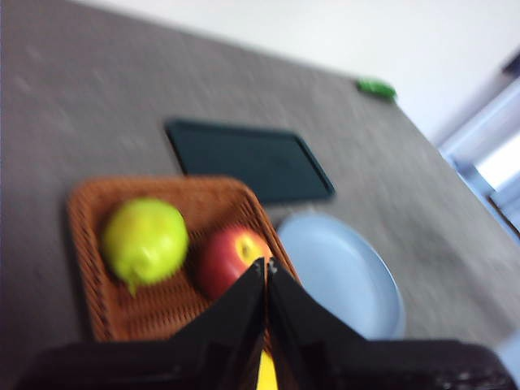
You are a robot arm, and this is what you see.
### Relative to the green pear-like fruit located at column 145, row 240, is the camera's pointing error a leftward one?
No.

### Starting from the centre of the picture, which direction leads away from the green pear-like fruit located at column 145, row 240, right or left?
Right.

